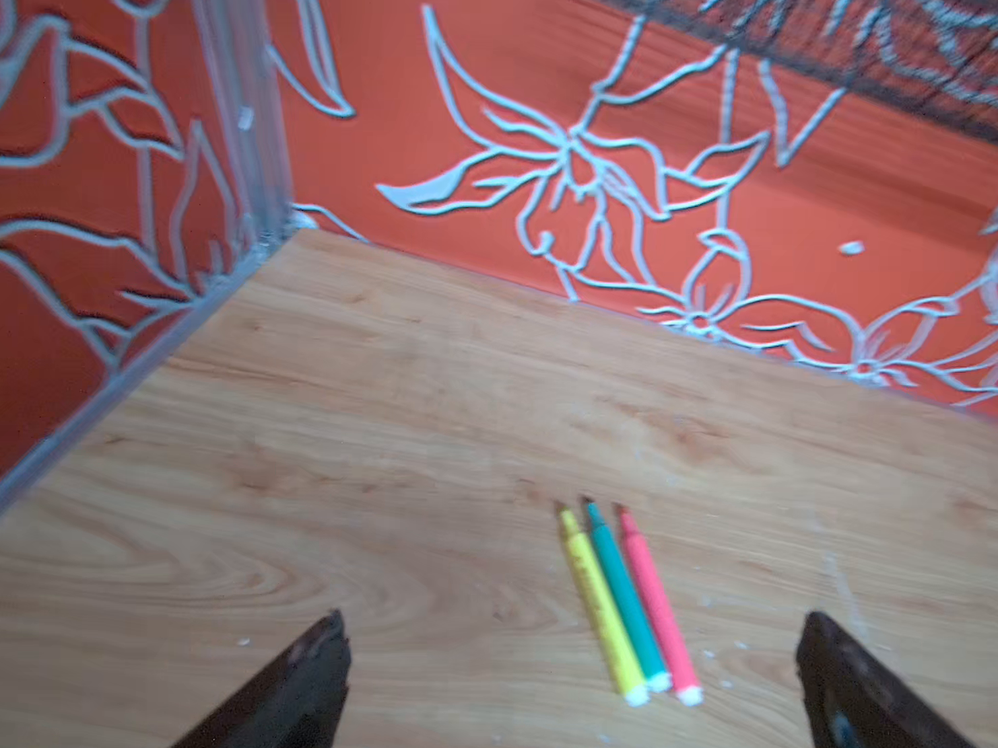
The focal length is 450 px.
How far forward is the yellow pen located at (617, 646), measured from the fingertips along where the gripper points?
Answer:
11.7 centimeters
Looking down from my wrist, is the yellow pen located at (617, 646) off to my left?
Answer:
nope
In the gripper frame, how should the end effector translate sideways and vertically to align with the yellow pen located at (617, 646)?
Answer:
3.2 centimeters right and 17.1 centimeters down
